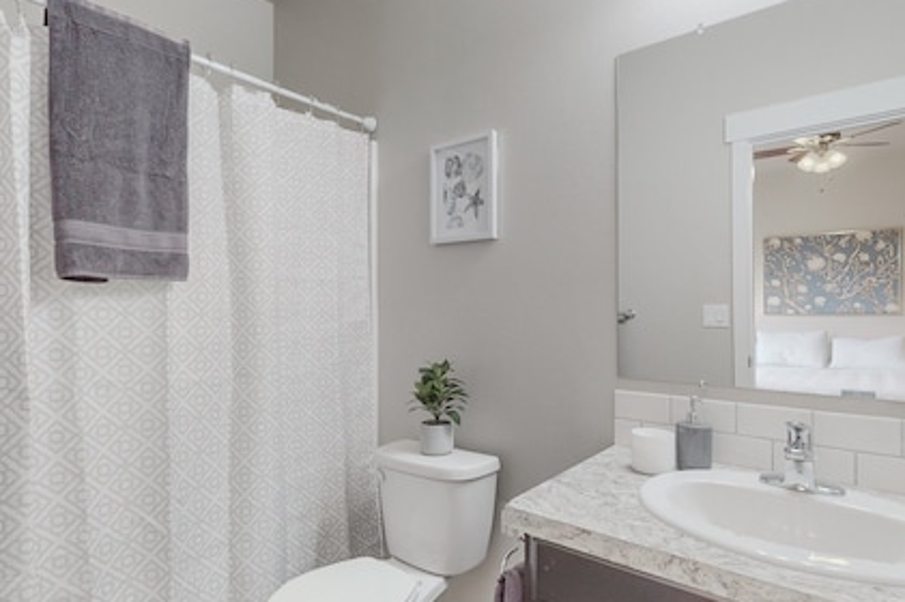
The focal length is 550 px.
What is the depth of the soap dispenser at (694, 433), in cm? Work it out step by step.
Endpoints: (693, 395), (695, 469)
Physical size ≈ 16.7 cm
Size in the image = √((695 − 693)² + (469 − 395)²) = 74 px
Distance from the camera = focal length × physical size ÷ size in the image = 550 × 16.7 ÷ 74 = 124.1 cm
